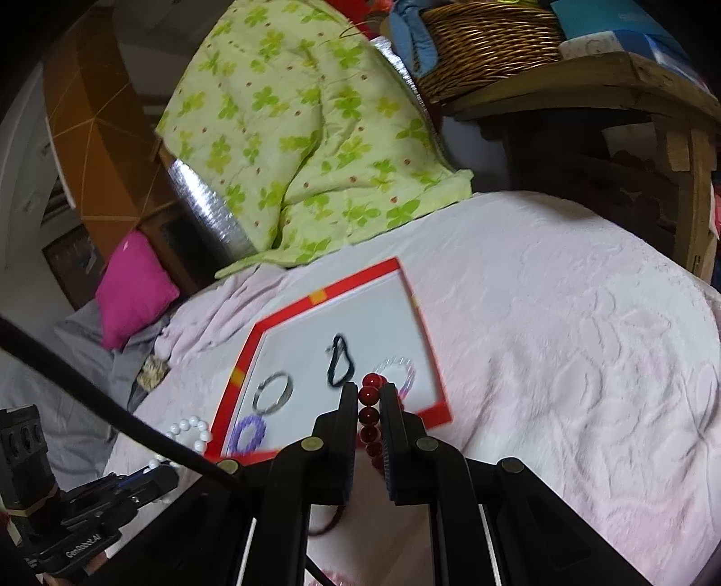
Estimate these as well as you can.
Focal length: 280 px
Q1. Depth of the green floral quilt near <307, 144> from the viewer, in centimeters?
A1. 75.6cm

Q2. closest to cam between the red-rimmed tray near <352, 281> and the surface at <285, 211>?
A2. the red-rimmed tray near <352, 281>

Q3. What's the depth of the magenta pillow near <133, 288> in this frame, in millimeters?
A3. 696mm

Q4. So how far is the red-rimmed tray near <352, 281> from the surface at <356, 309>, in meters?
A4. 0.056m

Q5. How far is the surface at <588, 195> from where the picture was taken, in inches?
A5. 20.7in

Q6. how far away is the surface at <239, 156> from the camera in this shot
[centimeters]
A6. 78.1cm

